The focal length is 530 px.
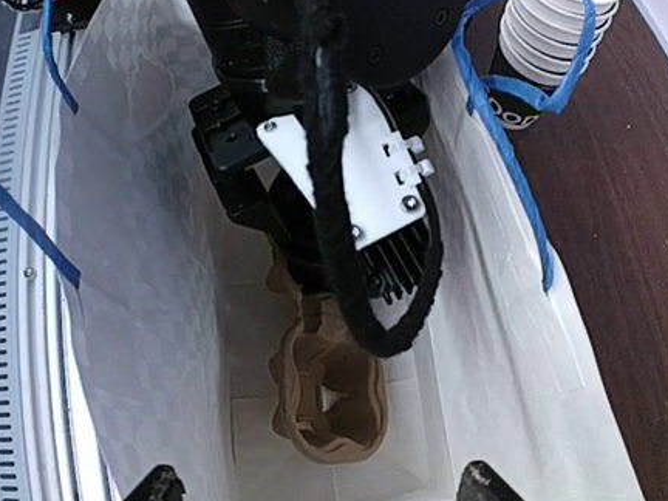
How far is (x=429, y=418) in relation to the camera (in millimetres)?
397

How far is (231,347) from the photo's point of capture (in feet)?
1.39

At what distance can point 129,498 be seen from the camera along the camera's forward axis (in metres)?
0.08

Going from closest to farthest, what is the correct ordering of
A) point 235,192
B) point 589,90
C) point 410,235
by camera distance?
point 410,235 < point 235,192 < point 589,90

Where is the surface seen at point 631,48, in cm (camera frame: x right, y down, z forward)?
(38.8, -25.2, 56.8)

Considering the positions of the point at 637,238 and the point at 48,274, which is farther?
the point at 637,238

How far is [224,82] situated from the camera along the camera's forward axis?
0.738 feet

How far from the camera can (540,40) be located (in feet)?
1.25

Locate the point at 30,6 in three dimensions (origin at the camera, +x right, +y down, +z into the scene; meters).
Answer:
(-0.380, -0.300, 0.530)

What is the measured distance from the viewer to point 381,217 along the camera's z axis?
207mm

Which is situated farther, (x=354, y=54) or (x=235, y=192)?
(x=235, y=192)

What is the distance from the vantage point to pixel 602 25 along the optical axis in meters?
0.36

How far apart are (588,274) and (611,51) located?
1.005ft

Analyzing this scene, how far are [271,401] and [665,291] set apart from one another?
1.298 ft

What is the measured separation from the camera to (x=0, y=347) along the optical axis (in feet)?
1.32

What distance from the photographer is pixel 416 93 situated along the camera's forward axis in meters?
0.24

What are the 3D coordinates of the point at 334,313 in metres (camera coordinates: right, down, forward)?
(0.001, 0.047, 0.394)

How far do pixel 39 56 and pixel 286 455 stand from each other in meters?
0.50

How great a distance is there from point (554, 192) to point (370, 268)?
0.35 meters

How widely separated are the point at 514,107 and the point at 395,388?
0.28 meters

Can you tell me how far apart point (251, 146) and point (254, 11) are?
0.304ft

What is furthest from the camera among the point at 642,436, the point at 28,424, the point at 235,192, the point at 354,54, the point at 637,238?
the point at 637,238

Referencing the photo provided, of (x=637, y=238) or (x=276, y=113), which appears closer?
(x=276, y=113)
